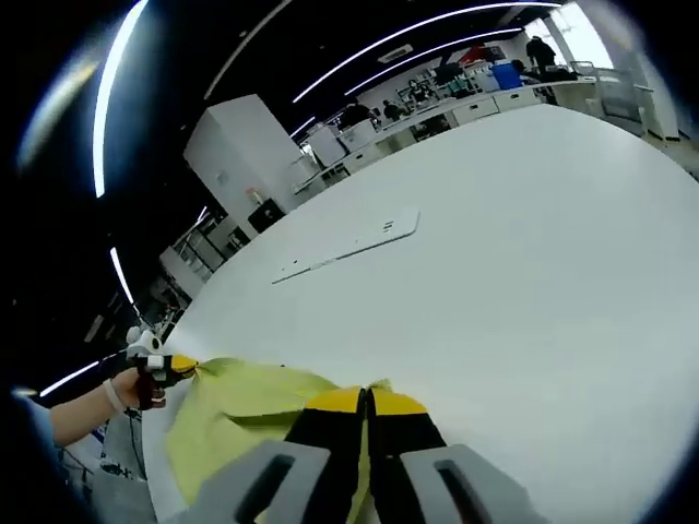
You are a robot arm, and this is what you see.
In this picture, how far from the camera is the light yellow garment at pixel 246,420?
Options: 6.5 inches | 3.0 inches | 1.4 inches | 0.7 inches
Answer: 6.5 inches
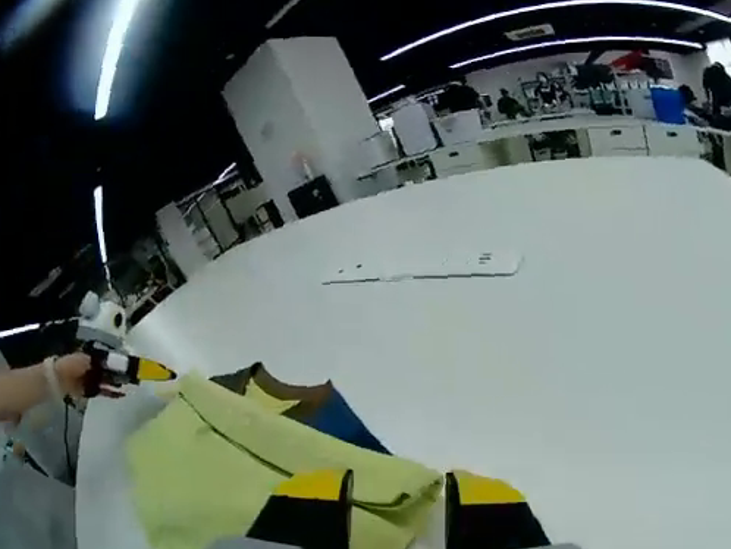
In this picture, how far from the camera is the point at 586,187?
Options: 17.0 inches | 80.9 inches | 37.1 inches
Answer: 17.0 inches
